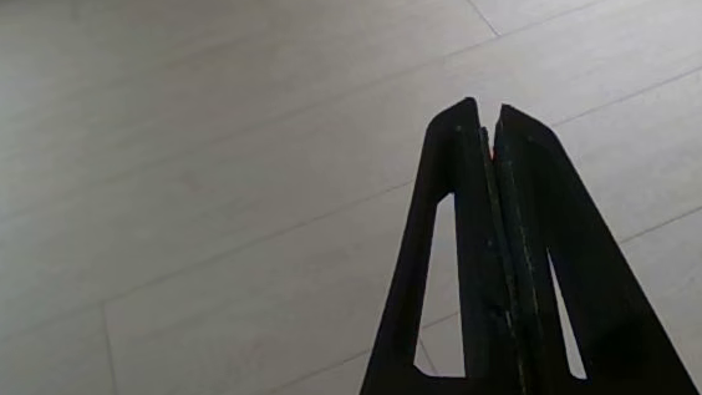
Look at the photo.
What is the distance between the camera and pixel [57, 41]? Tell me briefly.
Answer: In this image, the depth of pixel [57, 41] is roughly 131.4 centimeters.
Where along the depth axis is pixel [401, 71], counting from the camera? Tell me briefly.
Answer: Seen from the camera, pixel [401, 71] lies at a depth of 112.3 centimeters.
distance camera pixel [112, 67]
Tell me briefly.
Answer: In camera coordinates, pixel [112, 67] has a depth of 124.4 centimeters.
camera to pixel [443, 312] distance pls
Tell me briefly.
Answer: Pixel [443, 312] is at a depth of 83.6 centimeters.
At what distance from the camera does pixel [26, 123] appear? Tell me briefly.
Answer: The depth of pixel [26, 123] is 119.4 centimeters.
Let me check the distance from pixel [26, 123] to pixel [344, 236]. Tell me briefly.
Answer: Pixel [26, 123] and pixel [344, 236] sit about 53.6 centimeters from each other.
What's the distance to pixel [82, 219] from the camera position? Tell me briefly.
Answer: Seen from the camera, pixel [82, 219] lies at a depth of 104.9 centimeters.
